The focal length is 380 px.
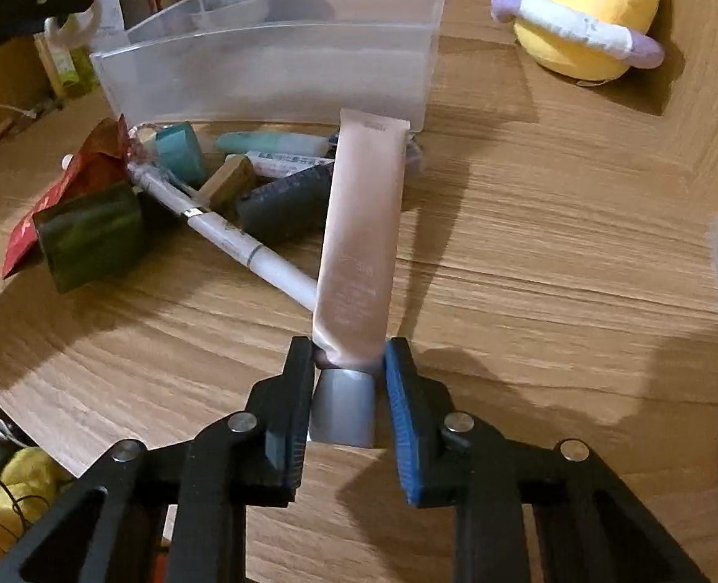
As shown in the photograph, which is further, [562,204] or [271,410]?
[562,204]

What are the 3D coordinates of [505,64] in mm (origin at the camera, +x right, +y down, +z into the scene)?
(138, -205, 288)

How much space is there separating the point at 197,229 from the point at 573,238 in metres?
0.177

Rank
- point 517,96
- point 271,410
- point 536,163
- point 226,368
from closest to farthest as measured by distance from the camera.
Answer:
point 271,410 < point 226,368 < point 536,163 < point 517,96

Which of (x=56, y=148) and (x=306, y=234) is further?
(x=56, y=148)

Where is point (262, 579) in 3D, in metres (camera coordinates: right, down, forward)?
(-0.030, 0.095, 0.096)

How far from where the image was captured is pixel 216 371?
140 mm

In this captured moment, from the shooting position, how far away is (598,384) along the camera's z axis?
12.6 centimetres

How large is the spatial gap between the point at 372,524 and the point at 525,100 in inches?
11.29

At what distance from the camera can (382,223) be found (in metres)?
0.132

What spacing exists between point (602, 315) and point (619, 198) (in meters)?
0.088

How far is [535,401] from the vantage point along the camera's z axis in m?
0.126

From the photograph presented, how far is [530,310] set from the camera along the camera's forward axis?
0.148 meters

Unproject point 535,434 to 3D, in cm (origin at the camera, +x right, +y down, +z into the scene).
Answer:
(6.2, 5.2, 11.9)

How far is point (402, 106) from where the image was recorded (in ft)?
0.684

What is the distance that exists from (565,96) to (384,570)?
1.085 ft

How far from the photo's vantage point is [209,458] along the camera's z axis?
67 millimetres

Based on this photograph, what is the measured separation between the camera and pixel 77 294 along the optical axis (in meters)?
0.166

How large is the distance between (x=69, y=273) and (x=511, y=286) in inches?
7.77

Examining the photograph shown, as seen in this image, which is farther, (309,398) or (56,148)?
(56,148)

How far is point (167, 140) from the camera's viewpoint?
179 mm

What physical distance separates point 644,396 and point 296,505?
13.9 cm

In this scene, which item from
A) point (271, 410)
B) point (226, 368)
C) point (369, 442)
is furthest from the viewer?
point (226, 368)
